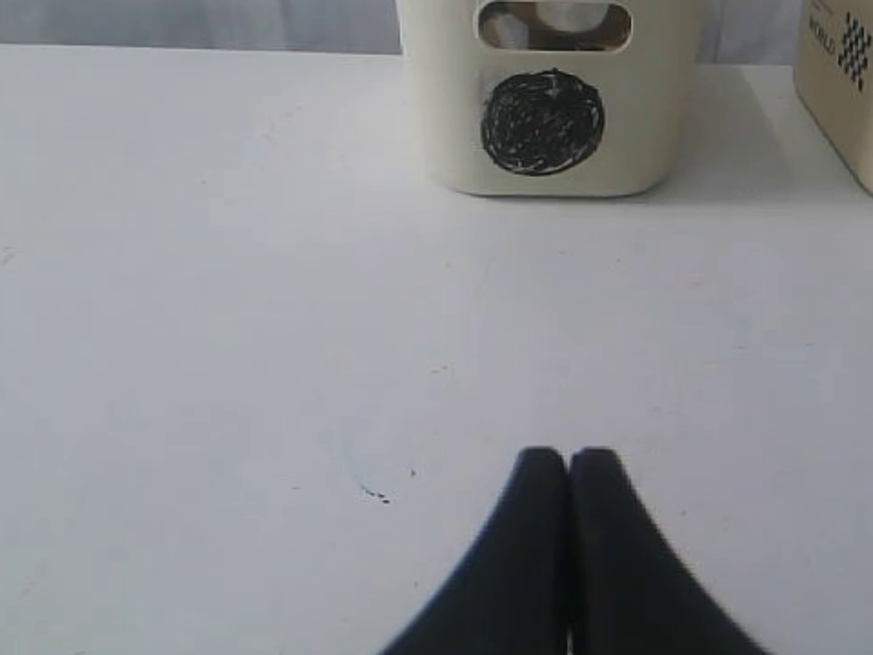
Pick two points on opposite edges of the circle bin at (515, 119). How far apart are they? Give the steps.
True size: about 15.5 cm
Opposite edges: (402, 37), (699, 37)
Apparent size = 699 - 402 = 297 px
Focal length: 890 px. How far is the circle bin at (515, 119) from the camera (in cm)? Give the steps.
Depth = focal length * true size / apparent size = 890 * 15.5 / 297 = 46.4 cm
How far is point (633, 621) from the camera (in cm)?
7.7
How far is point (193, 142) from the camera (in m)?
0.563
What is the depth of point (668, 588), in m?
0.082
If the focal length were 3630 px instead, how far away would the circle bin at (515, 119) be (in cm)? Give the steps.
Depth = focal length * true size / apparent size = 3630 * 15.5 / 297 = 189.4 cm
